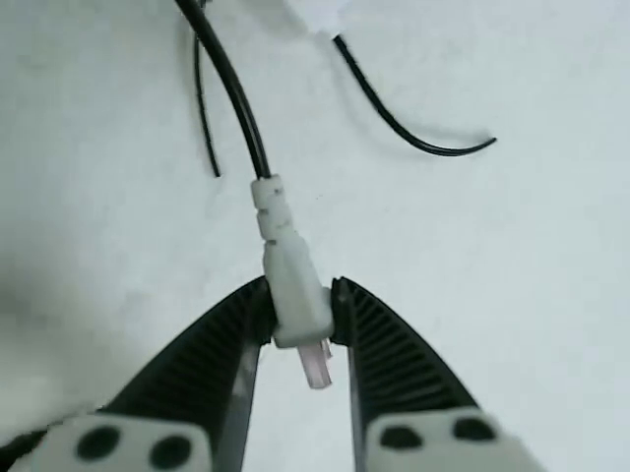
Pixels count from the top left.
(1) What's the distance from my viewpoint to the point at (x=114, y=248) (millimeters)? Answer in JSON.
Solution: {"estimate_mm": 240}
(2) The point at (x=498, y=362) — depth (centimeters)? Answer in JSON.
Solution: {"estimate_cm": 28.9}
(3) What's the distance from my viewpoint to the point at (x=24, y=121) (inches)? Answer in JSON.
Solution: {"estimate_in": 8.7}
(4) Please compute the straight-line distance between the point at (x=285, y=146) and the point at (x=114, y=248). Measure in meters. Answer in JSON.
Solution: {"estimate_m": 0.107}
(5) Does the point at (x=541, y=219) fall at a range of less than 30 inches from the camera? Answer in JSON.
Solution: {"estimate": true}
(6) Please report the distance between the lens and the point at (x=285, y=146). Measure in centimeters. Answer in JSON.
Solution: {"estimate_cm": 24.4}
